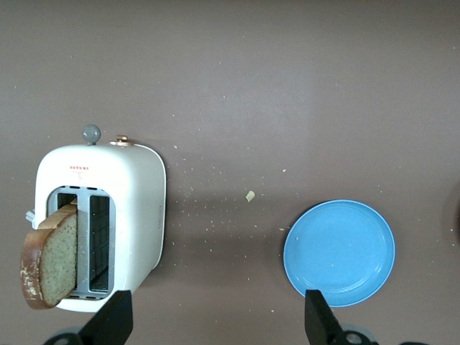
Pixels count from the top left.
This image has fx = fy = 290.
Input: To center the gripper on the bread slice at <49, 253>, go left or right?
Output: Left
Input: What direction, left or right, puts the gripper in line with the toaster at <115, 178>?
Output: Left
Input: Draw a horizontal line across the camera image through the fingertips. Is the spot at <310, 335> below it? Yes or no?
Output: Yes
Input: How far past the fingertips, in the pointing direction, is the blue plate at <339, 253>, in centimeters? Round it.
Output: 36 centimeters
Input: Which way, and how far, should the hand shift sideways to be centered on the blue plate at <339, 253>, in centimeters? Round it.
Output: Right 19 centimeters
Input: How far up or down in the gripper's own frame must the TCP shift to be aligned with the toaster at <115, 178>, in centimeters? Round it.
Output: Up 5 centimeters
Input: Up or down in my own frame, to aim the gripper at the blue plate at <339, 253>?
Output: Down
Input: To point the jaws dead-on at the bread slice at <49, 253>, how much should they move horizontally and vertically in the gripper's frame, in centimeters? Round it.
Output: Left 20 centimeters and down 3 centimeters
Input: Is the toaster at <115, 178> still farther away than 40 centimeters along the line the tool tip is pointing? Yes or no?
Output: No
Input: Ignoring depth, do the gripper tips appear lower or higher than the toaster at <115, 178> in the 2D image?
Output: Lower
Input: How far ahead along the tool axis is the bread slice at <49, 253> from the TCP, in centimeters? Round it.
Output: 16 centimeters
